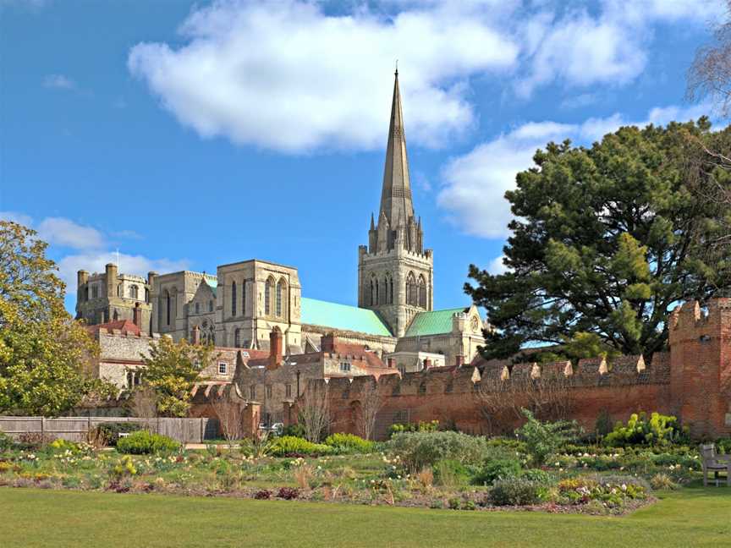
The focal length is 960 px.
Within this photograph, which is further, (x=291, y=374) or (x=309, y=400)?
(x=291, y=374)

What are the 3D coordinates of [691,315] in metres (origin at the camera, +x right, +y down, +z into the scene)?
(9.82, 1.26, 28.95)

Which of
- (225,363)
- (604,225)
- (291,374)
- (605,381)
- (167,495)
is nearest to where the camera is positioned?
(167,495)

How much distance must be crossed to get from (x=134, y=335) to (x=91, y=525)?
57298mm

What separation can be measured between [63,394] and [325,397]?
1107cm

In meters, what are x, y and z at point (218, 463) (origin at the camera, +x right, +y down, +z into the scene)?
(-4.05, 5.21, 26.50)

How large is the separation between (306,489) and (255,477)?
14.4ft

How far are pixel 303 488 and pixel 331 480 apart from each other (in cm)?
174

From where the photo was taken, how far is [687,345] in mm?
29062

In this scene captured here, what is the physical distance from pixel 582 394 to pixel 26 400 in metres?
20.5

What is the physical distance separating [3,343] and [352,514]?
2492cm

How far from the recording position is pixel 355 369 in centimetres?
6831

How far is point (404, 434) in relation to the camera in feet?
75.7

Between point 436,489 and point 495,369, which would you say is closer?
point 436,489

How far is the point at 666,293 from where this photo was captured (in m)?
36.8

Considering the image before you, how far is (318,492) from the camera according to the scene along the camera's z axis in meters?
18.6

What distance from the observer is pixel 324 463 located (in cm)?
2700

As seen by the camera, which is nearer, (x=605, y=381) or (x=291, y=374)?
(x=605, y=381)

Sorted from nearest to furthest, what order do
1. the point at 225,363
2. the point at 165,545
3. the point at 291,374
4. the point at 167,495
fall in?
the point at 165,545
the point at 167,495
the point at 291,374
the point at 225,363

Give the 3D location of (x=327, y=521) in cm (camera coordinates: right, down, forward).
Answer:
(-57, 367, 1425)

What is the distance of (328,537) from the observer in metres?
12.6

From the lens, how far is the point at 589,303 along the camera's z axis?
3978 centimetres

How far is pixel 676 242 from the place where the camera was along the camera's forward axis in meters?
38.2
